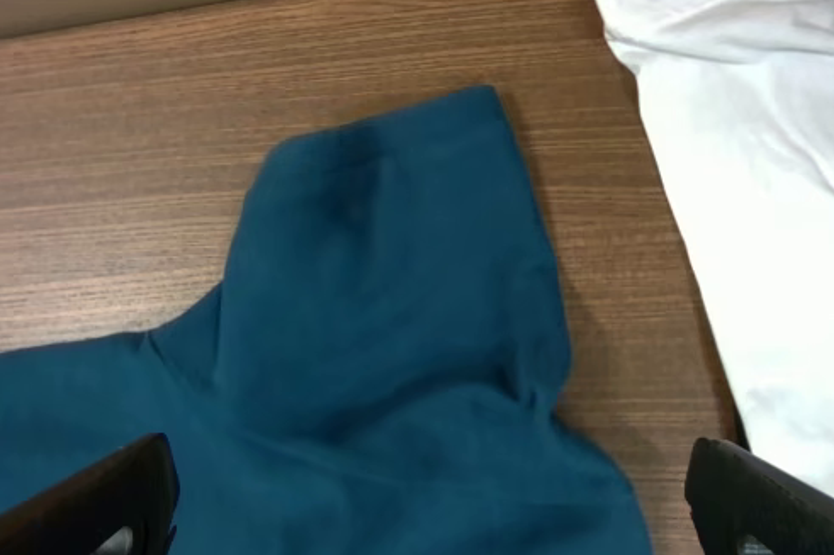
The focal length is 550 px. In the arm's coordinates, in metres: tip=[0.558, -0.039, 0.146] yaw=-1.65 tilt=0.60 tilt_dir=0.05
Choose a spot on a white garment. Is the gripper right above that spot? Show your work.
White garment: pixel (809, 60)
Going straight down, the gripper lands at: (473, 399)
Gap right in the picture ≈ 0.142 m
Gap up in the picture ≈ 0.143 m
Picture right, in the arm's axes = (cos(yaw), sin(yaw)) = (cos(-1.65), sin(-1.65)) = (-0.079, -0.997)
Picture up, in the arm's axes = (-sin(yaw), cos(yaw)) = (0.997, -0.079)
Move = gap right × picture right + gap up × picture up = 0.142 × (-0.079, -0.997) + 0.143 × (0.997, -0.079) = (0.131, -0.153) m
New position = tip + move = (0.558, -0.039) + (0.131, -0.153) = (0.689, -0.192) m
Distance to move = √(0.131² + (-0.153)²) = 0.201 m
Lined up (within 0.02 m)? 0.201 ≥ 0.02, so no
